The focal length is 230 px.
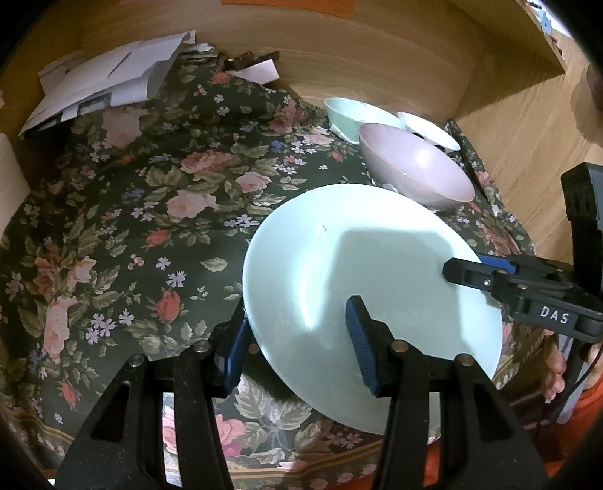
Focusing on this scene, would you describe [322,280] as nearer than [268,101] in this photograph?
Yes

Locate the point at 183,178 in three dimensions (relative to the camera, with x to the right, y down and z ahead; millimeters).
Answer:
(-124, -68, 215)

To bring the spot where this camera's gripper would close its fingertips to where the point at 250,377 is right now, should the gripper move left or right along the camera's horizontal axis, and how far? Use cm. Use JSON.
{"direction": "left", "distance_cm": 3.0}

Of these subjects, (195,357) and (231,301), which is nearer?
(195,357)

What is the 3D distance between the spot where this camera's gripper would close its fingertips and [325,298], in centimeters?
1.5

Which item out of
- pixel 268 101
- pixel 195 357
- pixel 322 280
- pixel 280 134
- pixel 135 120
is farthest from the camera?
pixel 280 134

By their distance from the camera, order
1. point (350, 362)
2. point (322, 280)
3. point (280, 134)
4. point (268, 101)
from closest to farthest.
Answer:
point (350, 362), point (322, 280), point (268, 101), point (280, 134)

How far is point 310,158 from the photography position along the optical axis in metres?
0.273

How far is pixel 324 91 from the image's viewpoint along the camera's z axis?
35.1cm

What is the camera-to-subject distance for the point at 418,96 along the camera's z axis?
0.369m

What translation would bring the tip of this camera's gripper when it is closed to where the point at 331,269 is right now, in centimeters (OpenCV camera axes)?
(1.9, -1.8, 1.4)

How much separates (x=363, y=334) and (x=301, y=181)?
0.190m

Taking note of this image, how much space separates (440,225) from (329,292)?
0.121 metres

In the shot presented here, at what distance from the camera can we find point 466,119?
36.9 cm

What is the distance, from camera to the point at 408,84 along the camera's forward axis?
0.347 meters

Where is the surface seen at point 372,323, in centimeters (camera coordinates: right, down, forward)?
(3.0, 3.4, 9.1)

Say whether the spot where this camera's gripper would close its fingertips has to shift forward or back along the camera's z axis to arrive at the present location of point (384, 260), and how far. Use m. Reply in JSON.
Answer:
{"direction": "forward", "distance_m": 0.024}

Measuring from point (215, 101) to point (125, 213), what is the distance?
16.2 cm

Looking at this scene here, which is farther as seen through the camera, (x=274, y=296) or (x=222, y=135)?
(x=222, y=135)

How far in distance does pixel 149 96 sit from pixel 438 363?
0.869 feet

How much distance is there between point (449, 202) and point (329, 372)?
18.7 cm

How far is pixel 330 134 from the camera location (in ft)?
1.142

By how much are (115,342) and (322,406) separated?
0.135 metres

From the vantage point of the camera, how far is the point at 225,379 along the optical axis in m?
0.063

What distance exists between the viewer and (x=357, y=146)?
32.5 cm

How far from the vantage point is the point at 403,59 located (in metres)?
0.301

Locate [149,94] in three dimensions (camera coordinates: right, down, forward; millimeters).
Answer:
(-133, -130, 138)
